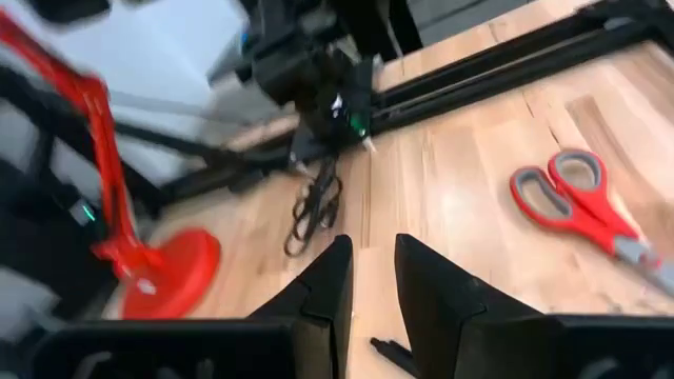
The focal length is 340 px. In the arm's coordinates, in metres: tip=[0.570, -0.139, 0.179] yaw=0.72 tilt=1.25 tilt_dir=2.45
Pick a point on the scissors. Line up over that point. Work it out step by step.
Scissors: at (588, 219)
Going straight down, the gripper lands: below the picture
Gap right in the picture: about 0.111 m
Gap up in the picture: about 0.104 m
Picture right, in the arm's axes = (cos(yaw), sin(yaw)) = (cos(0.72), sin(0.72)) = (0.752, 0.659)
Picture up, in the arm's axes = (-sin(yaw), cos(yaw)) = (-0.659, 0.752)
Move = gap right * picture right + gap up * picture up = 0.111 * (0.752, 0.659) + 0.104 * (-0.659, 0.752) = (0.015, 0.151) m
Target = tip + move = (0.570, -0.139) + (0.015, 0.151) = (0.585, 0.012) m
Length of the move = sqrt(0.015^2 + 0.151^2) = 0.152 m
Already lined up (within 0.02 m)? 0.152 >= 0.02, so no
